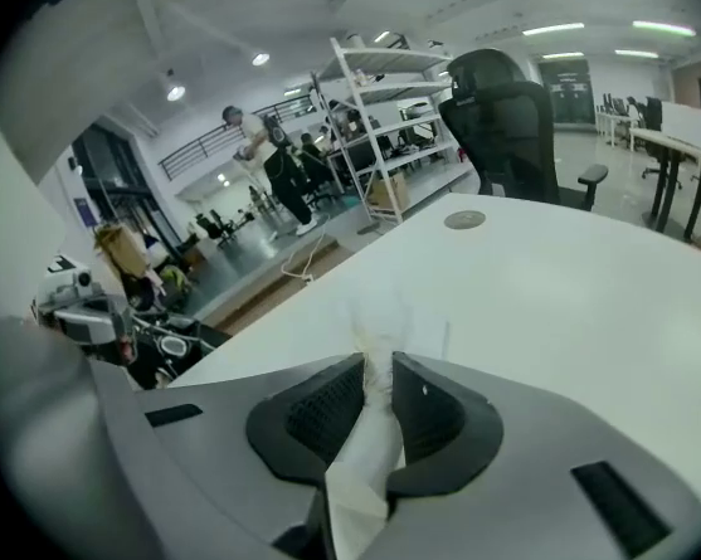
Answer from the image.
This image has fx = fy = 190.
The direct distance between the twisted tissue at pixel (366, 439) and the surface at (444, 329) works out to 4 in.
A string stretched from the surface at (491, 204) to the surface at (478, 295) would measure 7 in.
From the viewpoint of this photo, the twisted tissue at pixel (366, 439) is 4 in away.
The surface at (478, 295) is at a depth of 6 in.
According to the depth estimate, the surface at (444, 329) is 5 in from the camera.
